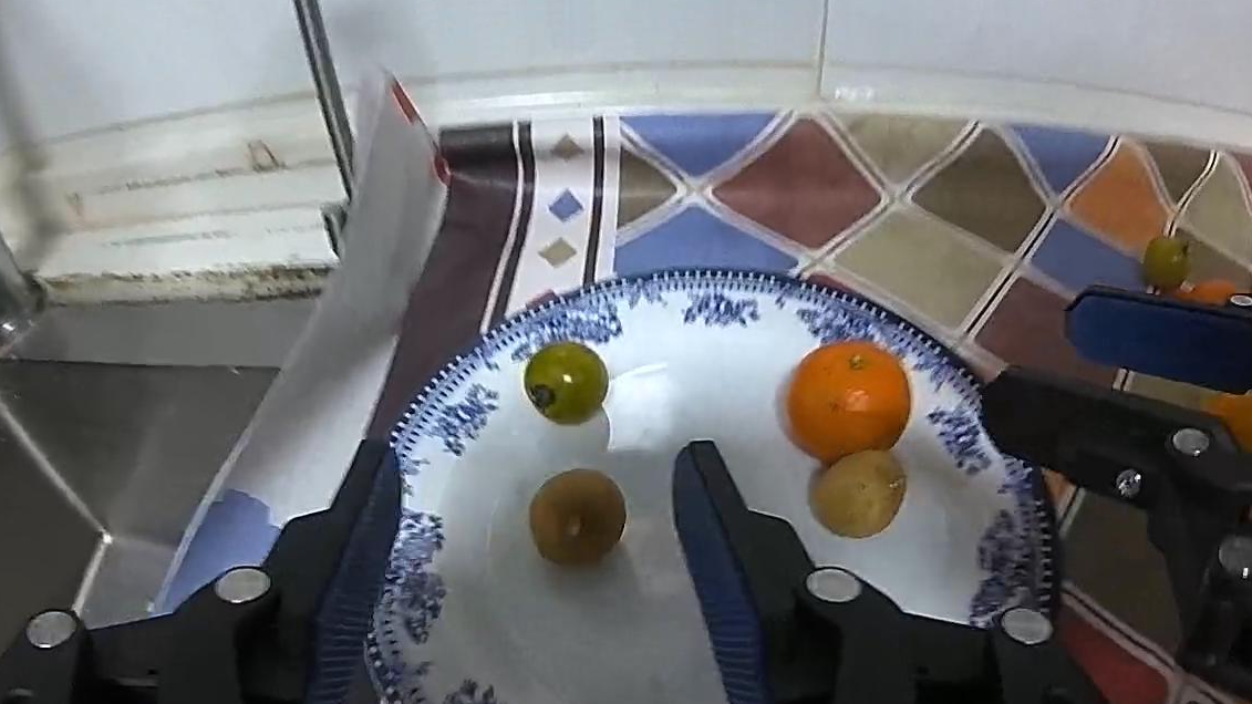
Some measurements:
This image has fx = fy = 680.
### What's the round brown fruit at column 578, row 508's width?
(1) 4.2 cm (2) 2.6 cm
2

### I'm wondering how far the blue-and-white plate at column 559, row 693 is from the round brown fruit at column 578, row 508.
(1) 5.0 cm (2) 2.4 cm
1

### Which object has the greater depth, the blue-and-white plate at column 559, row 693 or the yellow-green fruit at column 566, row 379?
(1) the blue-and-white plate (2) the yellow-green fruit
2

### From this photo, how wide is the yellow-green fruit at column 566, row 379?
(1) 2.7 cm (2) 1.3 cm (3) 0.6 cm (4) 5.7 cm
1

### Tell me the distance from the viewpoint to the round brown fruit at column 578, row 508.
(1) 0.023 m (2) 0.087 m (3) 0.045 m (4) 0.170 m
4

